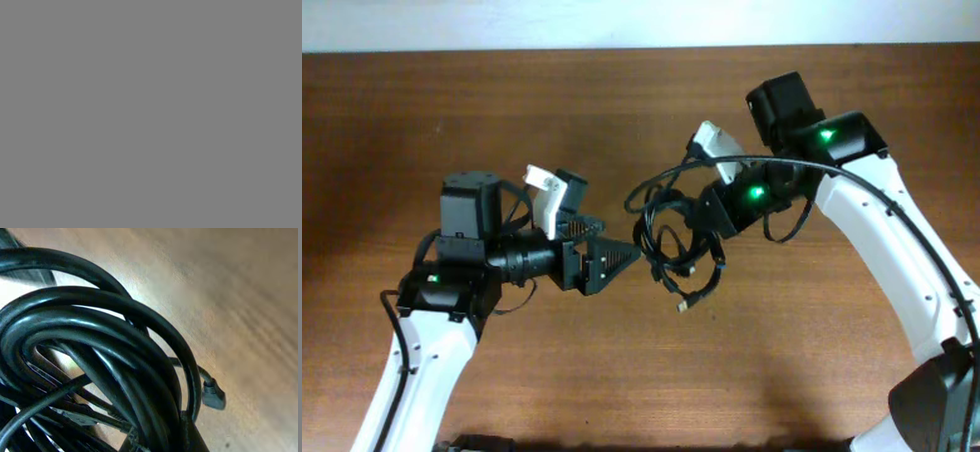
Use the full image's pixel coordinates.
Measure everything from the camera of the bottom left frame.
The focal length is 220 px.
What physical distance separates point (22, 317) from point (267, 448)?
28.4 centimetres

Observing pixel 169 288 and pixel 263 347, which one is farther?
pixel 169 288

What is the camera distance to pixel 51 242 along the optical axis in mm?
502

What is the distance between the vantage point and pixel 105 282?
0.090 metres

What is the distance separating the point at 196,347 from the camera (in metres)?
0.305

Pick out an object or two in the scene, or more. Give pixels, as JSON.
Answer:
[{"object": "cables", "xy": [84, 348]}]

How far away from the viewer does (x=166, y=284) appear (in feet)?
1.093

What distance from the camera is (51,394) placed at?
0.116m

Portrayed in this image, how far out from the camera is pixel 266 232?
0.254m

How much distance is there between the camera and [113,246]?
1.309 feet

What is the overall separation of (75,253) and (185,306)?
0.903 feet

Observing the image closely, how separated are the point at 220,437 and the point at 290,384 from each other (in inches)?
4.41

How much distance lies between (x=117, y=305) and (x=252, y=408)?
24.4cm

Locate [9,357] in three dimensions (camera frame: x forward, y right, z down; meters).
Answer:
(0.102, -0.061, 0.008)

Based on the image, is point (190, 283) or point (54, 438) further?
point (190, 283)

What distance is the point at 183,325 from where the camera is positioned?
12.45 inches

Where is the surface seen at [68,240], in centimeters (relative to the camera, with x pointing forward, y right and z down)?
(47.0, -16.3, -20.4)
